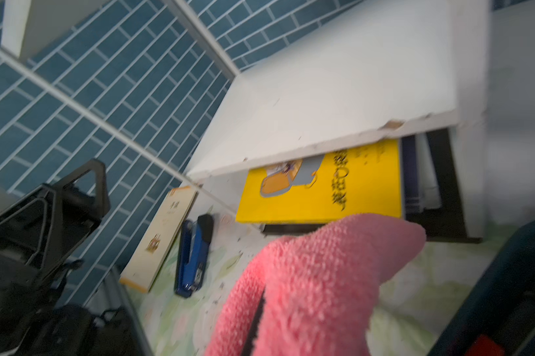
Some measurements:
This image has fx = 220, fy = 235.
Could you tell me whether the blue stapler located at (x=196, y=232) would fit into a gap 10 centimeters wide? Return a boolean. true
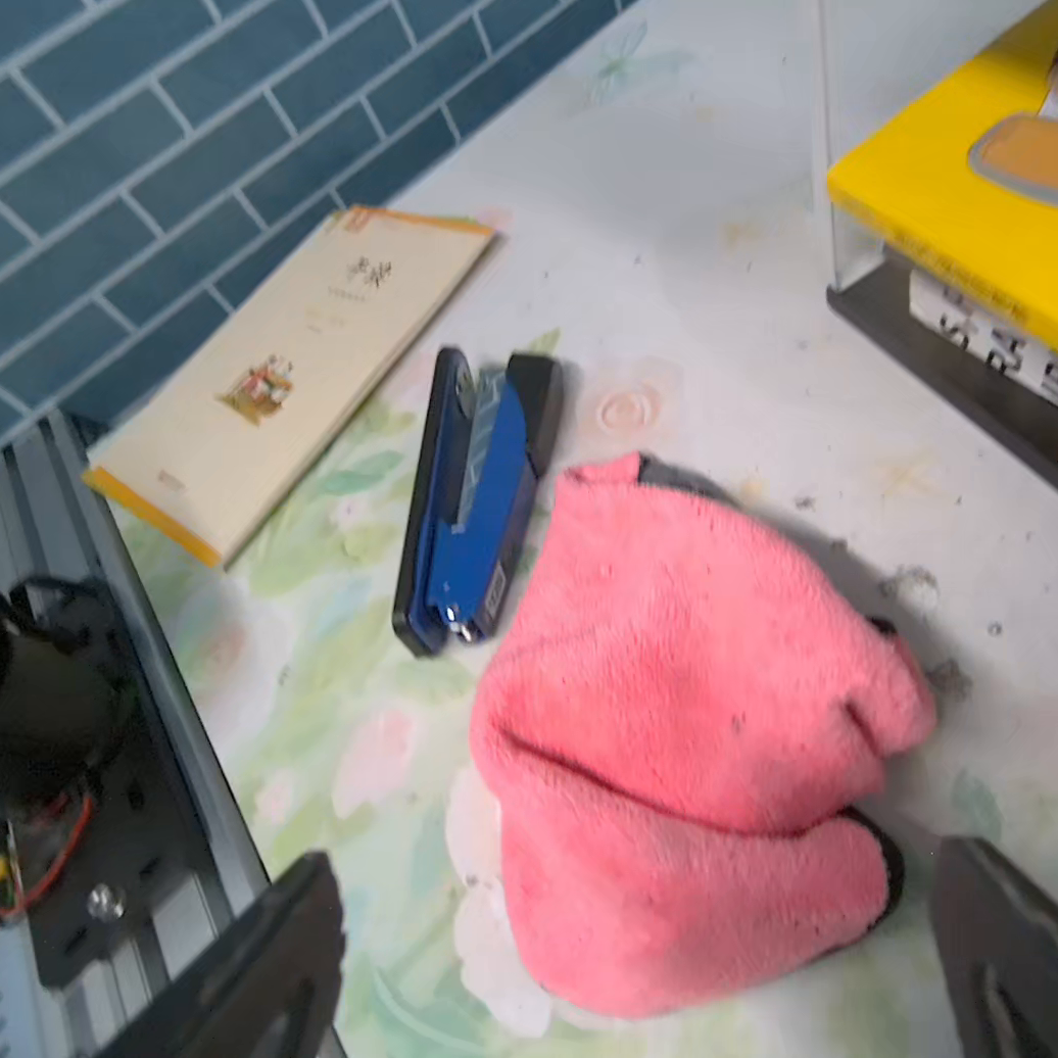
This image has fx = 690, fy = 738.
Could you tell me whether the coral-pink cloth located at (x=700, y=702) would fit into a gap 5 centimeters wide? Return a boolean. false
